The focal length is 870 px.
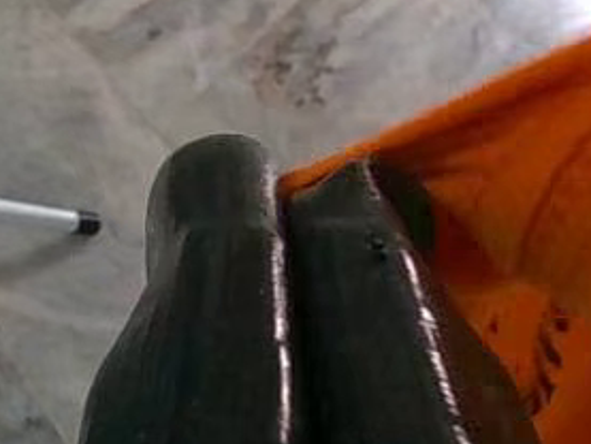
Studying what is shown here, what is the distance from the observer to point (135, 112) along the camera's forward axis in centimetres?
111.4

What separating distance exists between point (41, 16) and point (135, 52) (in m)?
0.15

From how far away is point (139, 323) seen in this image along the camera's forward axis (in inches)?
2.84

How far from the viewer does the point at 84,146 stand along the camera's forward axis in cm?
106.3

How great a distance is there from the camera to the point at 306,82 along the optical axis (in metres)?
1.21

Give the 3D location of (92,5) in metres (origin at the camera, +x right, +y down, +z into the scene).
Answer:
(-0.293, -0.314, 1.220)

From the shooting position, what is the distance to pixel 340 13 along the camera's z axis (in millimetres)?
1312

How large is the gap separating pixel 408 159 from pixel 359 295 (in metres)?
0.03

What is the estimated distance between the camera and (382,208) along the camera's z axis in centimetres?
8.0

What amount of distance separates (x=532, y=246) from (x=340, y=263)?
0.094 feet

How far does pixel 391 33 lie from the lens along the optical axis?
51.51 inches

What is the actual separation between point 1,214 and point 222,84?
38.9 cm

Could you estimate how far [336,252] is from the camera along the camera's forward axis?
0.241 ft

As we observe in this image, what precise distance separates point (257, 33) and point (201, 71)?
12.0 cm

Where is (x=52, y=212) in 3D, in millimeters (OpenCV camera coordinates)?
(-268, -11, 940)

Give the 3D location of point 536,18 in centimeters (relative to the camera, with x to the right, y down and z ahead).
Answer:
(38.6, -32.9, 140.7)

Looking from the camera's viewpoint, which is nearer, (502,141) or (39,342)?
(502,141)

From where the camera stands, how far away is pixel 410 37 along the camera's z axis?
1.31 meters
